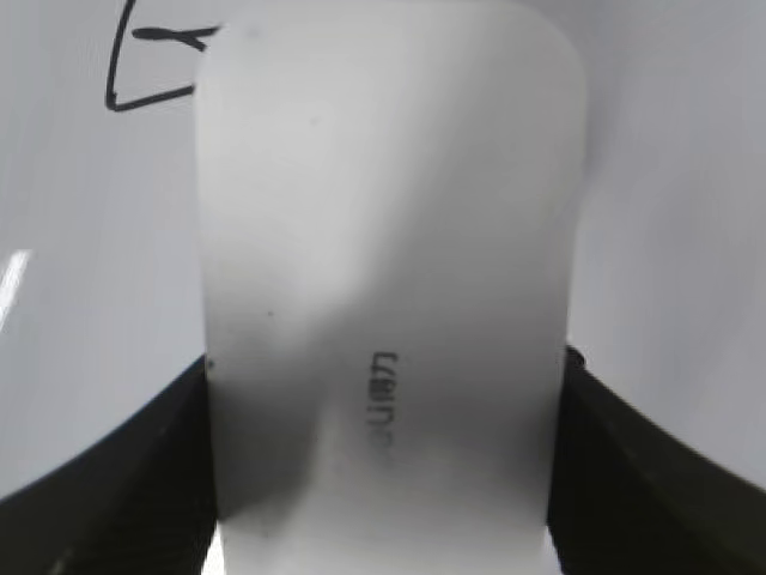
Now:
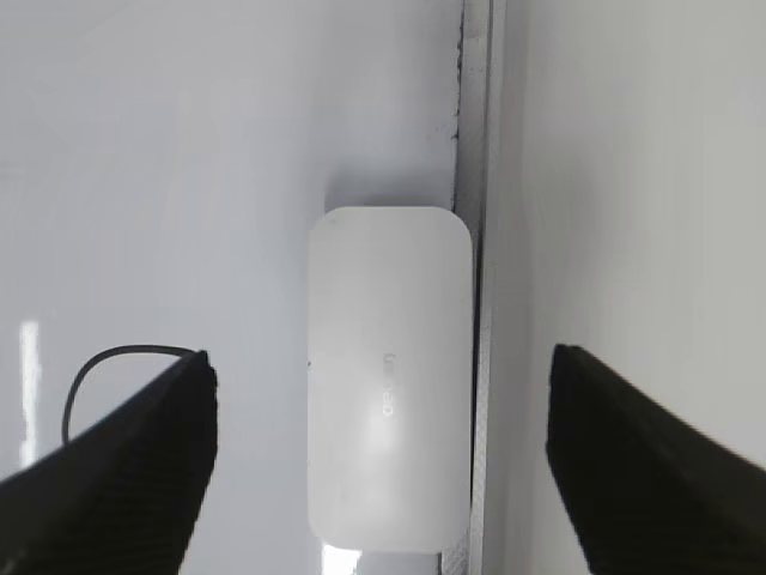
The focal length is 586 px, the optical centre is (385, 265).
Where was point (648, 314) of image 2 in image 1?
out of view
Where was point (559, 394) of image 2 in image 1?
on the gripper
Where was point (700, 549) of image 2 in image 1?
on the gripper
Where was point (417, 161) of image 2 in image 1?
out of view
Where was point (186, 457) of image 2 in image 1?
on the gripper
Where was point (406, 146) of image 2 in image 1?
out of view
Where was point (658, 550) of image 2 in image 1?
on the gripper
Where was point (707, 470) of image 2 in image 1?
on the gripper
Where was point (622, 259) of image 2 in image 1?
out of view
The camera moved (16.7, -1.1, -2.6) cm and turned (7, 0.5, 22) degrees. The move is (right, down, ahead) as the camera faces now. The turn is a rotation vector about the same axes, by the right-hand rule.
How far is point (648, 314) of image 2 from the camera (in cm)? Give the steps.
Match in image 1: out of view, so can't triangulate
Depth ≈ 25.6 cm
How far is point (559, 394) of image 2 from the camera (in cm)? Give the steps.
Match in image 1: it moves with the camera, so can't triangulate
Depth ≈ 11.2 cm
